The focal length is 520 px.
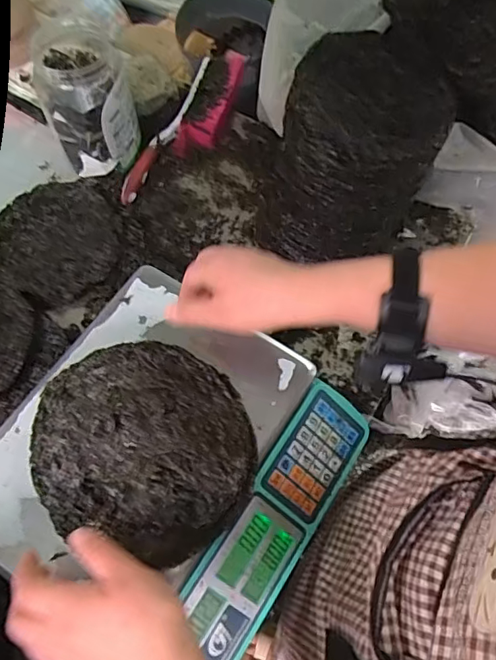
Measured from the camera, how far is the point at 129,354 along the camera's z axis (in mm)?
505

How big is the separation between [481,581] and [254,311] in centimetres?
25.7

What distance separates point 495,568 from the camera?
0.694 ft

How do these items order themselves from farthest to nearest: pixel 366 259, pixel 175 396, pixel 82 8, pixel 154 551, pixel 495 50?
pixel 82 8
pixel 495 50
pixel 175 396
pixel 154 551
pixel 366 259

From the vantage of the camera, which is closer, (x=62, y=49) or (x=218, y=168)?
(x=62, y=49)

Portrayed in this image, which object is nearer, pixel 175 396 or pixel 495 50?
pixel 175 396

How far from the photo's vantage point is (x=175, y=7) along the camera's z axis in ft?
3.626

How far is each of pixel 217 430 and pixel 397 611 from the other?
20.9 cm

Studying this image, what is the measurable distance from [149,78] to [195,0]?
293mm

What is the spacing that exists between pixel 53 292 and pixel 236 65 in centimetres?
53.0

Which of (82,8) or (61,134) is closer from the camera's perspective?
(61,134)

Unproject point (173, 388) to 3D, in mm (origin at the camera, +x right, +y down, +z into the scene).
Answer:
(-72, 56, 499)

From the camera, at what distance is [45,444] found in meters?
0.478

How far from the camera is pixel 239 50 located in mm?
1108

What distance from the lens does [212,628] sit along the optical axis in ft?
1.612

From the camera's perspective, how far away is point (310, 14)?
0.899m

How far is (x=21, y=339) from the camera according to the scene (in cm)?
72.9

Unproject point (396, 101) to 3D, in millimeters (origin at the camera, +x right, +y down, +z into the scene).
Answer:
(181, -279, 637)

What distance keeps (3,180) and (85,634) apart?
815 mm

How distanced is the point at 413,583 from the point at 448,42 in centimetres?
59.9

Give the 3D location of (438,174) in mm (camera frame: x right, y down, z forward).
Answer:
(295, -242, 810)

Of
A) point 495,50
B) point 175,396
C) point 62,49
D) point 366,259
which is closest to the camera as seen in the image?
point 366,259

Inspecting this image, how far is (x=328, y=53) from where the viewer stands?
2.133 feet
